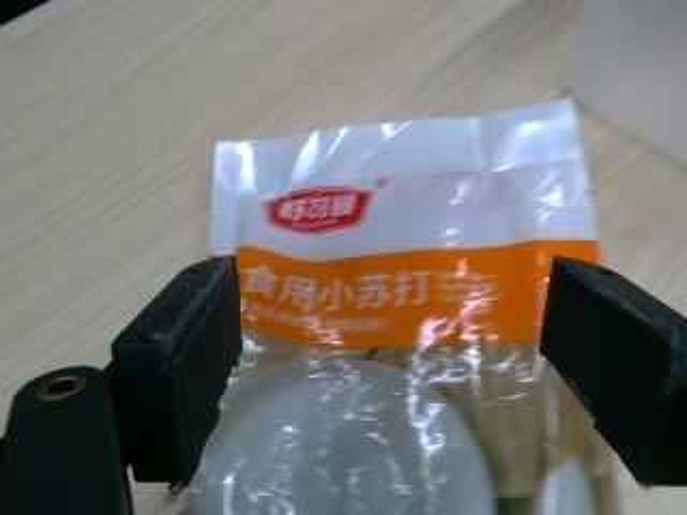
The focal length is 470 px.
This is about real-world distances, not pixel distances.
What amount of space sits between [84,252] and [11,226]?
0.156ft

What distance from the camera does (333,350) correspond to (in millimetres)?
167

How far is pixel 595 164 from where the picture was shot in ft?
0.683

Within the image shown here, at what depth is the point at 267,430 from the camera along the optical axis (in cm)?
14.6

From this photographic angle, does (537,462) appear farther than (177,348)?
Yes

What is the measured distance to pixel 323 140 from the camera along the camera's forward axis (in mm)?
221

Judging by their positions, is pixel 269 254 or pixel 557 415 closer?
pixel 557 415

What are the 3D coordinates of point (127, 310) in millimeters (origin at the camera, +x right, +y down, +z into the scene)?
(-96, 23, 208)

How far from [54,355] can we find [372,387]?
0.143m

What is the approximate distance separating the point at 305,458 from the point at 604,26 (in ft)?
0.644

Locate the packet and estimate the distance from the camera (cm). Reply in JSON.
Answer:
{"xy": [413, 267], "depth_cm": 17.6}

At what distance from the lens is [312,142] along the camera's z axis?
22.2cm

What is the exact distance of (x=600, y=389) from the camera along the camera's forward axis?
0.265 feet

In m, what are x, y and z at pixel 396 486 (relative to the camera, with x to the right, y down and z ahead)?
(0.016, 0.067, 0.137)

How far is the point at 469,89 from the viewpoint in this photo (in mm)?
237

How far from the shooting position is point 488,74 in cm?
24.0

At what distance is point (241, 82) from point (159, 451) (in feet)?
0.762

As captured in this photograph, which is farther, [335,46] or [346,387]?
[335,46]
